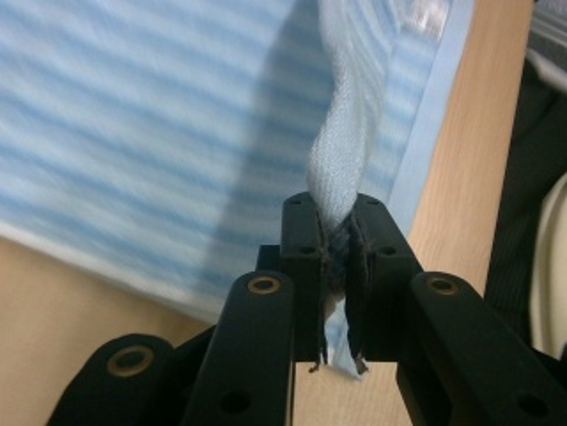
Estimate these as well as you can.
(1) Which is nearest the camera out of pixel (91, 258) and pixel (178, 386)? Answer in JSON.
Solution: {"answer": "pixel (178, 386)"}
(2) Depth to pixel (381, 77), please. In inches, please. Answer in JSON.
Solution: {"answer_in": 7.5}
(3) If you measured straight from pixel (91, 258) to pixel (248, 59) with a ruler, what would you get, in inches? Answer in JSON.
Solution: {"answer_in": 4.6}
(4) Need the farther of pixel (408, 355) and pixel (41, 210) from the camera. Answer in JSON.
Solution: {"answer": "pixel (41, 210)"}
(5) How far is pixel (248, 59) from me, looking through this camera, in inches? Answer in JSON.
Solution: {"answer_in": 7.5}
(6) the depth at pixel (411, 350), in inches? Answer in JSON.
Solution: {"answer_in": 2.9}
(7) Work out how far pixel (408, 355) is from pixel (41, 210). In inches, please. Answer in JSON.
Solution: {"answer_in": 5.9}
